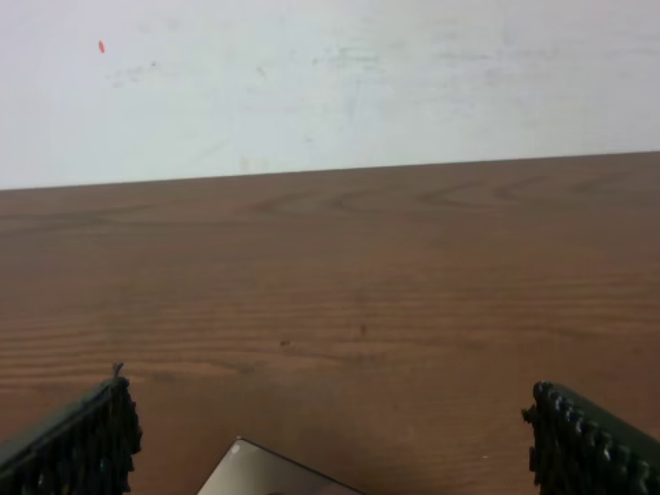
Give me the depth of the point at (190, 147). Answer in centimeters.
58.4
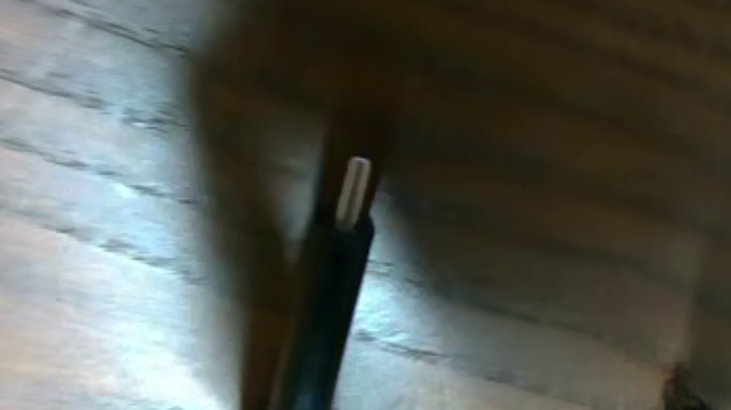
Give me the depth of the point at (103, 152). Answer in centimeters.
7.9
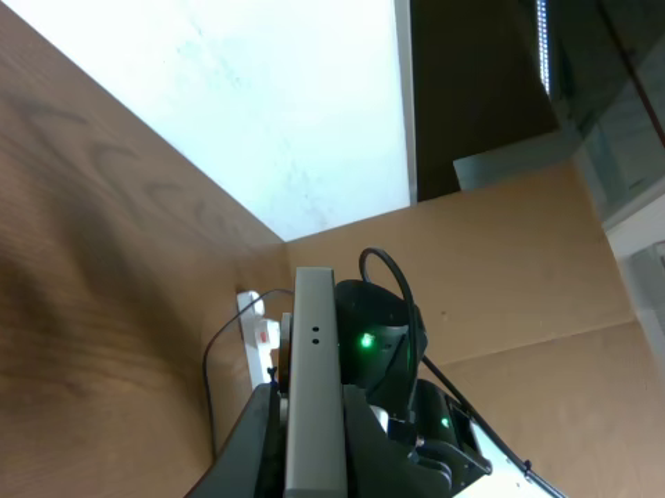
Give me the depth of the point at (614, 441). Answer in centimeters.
95.0
